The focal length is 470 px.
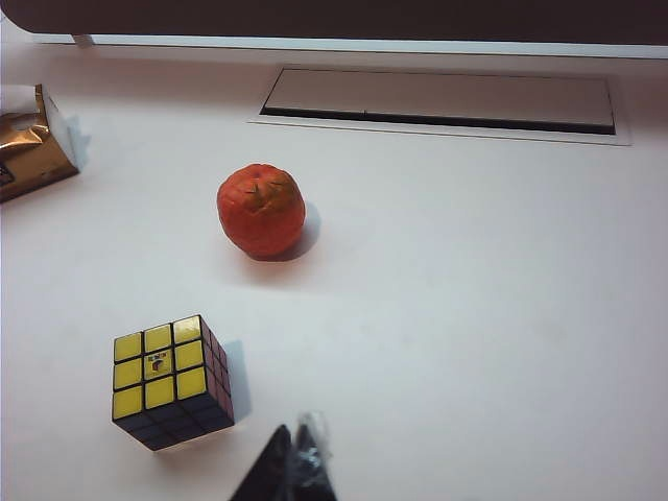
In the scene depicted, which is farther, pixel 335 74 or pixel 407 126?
pixel 335 74

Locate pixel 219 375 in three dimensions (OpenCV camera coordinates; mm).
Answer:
(-81, 85, 320)

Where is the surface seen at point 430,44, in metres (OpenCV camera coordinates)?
(0.112, -0.253, 0.589)

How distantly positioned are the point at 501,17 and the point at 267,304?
15.83 inches

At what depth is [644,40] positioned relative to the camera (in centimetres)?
50.5

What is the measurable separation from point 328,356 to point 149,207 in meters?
0.245

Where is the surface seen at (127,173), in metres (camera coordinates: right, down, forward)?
(-0.223, -0.079, 0.501)

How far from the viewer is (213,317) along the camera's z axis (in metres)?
0.380

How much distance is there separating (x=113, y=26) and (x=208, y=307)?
47.1 centimetres

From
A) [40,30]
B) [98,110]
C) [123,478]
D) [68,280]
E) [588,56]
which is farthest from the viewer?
[40,30]

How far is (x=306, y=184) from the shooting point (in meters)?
0.464

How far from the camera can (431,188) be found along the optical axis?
17.46 inches

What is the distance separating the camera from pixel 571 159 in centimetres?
44.7

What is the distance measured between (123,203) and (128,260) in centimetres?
7.8

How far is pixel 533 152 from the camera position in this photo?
1.503 ft

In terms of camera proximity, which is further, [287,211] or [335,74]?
[335,74]

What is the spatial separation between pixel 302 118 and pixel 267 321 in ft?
0.839

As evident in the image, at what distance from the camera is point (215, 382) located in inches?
11.99

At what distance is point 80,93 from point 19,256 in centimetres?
26.5

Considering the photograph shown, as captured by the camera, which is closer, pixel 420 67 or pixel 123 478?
pixel 123 478

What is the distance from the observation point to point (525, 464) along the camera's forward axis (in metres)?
0.291

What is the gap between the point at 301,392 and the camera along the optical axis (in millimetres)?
334

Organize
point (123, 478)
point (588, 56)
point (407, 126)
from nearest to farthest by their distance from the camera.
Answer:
point (123, 478) → point (407, 126) → point (588, 56)
